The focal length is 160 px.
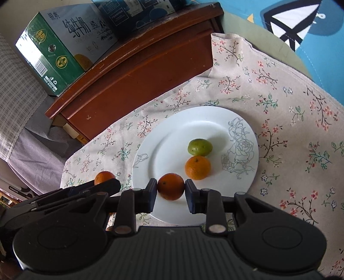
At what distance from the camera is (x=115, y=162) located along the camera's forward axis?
12.96 inches

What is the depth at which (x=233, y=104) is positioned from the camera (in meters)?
0.261

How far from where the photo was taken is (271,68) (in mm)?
178

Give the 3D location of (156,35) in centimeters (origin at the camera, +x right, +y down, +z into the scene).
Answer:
(-2.5, -21.0, 25.7)

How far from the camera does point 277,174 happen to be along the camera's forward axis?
0.544 ft

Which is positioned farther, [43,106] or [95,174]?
[43,106]

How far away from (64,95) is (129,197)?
1.131 ft

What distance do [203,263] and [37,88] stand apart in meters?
0.804

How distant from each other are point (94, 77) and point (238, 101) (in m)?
0.292

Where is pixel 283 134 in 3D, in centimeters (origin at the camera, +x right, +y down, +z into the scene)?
(16.9, -1.6, 19.4)

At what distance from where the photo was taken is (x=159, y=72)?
33.2 cm

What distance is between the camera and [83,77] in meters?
0.287

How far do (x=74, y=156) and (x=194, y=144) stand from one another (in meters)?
0.395

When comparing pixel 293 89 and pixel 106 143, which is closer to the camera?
pixel 293 89

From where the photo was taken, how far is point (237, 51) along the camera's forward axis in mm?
253

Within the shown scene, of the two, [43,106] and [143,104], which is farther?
[43,106]

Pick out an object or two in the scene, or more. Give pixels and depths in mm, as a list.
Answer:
- plate (163, 149): 282 mm

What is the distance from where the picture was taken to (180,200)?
0.690 feet
